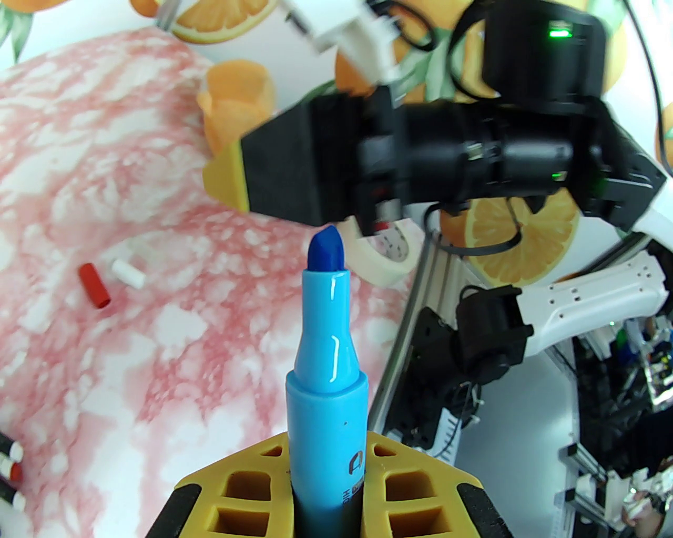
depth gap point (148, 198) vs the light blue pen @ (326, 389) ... 27.6 cm
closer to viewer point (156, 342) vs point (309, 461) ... point (309, 461)
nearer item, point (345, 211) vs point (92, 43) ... point (345, 211)
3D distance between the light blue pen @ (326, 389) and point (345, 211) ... 12.1 cm
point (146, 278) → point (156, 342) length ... 6.1 cm
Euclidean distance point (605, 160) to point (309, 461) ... 19.5 cm
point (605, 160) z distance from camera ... 13.5 cm
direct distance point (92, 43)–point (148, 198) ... 39.2 cm
